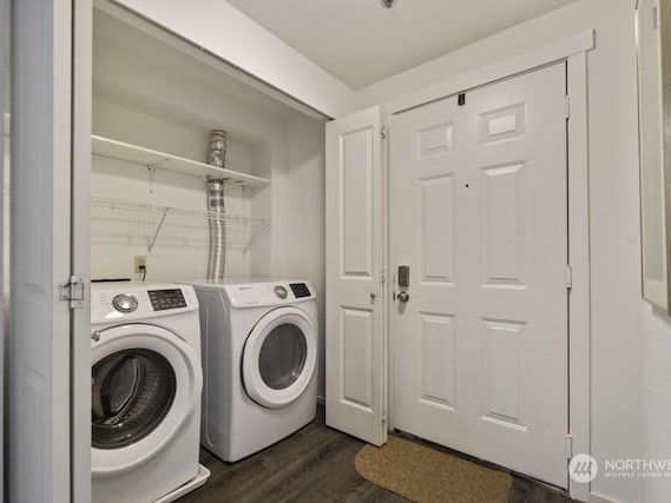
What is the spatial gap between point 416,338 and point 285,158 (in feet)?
6.02

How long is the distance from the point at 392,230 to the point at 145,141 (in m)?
1.76

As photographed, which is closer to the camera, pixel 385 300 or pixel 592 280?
pixel 592 280

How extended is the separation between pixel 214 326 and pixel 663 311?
74.1 inches

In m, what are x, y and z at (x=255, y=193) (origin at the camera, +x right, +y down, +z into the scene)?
(-0.69, -0.50, 2.87)

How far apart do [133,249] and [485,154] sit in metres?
2.23

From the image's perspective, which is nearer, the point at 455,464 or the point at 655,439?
the point at 655,439

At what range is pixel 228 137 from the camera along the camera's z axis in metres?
2.70

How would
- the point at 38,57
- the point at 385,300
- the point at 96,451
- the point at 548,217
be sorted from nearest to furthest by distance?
1. the point at 38,57
2. the point at 96,451
3. the point at 548,217
4. the point at 385,300

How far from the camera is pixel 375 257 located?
6.67ft

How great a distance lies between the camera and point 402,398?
210 cm

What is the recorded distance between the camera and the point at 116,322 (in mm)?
1360

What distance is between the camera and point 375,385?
2011 millimetres

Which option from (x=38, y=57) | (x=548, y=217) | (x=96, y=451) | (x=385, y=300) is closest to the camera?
(x=38, y=57)

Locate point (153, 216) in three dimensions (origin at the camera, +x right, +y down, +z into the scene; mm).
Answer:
(-1252, -244, 2299)

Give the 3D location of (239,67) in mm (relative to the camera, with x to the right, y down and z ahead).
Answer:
(-478, -922, 1670)

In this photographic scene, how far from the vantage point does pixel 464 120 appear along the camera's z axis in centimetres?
188

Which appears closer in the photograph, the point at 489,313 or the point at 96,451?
the point at 96,451

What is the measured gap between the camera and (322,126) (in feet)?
8.60

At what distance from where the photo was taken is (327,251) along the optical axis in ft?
7.46

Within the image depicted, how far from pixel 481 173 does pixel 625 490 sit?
5.18 feet

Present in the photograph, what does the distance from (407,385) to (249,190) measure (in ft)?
6.51

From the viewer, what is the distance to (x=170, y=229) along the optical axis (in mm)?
2385
